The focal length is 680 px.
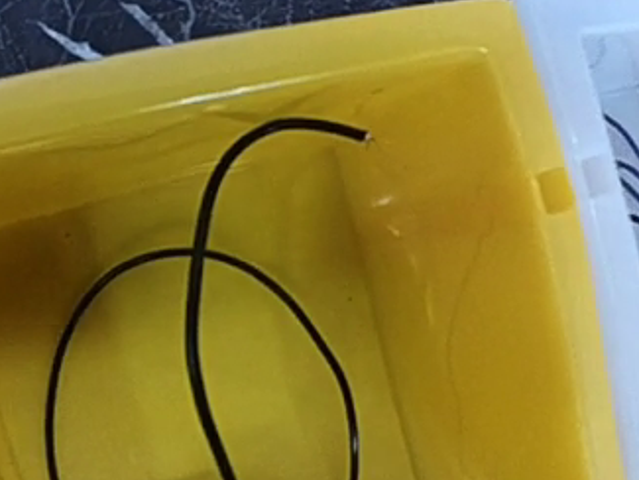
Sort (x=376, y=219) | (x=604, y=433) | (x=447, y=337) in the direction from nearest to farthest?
(x=604, y=433)
(x=447, y=337)
(x=376, y=219)

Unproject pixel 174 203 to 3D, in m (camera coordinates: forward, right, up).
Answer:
(0.162, -0.035, 0.009)

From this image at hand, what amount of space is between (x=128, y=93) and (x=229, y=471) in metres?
0.106

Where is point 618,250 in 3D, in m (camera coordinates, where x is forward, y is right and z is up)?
(0.111, 0.052, -0.002)

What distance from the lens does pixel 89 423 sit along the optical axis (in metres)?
0.151

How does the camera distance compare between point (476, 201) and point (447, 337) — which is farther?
point (447, 337)

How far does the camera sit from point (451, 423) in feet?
0.517

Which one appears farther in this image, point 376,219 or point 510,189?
point 376,219

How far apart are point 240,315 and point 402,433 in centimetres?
5.5

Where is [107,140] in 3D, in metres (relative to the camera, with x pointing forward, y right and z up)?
(0.095, -0.031, 0.015)

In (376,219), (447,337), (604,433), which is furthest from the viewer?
(376,219)

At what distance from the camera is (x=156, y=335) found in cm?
15.8

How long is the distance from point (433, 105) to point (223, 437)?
0.095 meters

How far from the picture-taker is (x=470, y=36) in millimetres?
106

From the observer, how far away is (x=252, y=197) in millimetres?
168

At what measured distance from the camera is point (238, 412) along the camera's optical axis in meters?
0.163

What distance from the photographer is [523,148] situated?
0.107 metres

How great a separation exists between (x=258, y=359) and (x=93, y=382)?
0.041 metres

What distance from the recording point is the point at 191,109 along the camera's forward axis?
0.317ft

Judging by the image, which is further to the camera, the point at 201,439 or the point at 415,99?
the point at 201,439

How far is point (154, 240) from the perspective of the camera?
160mm

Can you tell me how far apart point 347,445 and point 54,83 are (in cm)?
12.3

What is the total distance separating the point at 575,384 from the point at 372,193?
3.07 inches
